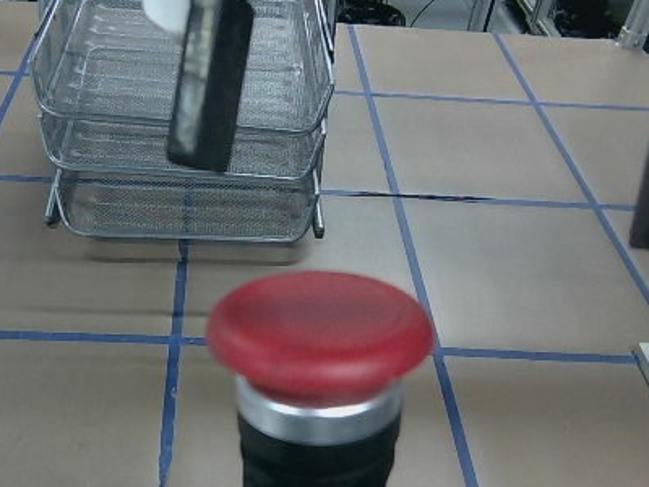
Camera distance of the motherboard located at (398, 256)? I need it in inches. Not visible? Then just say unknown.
unknown
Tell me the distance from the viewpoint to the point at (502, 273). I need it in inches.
31.7
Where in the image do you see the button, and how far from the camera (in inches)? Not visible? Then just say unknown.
(318, 330), 4.9 in
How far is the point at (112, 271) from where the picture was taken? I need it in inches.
28.5
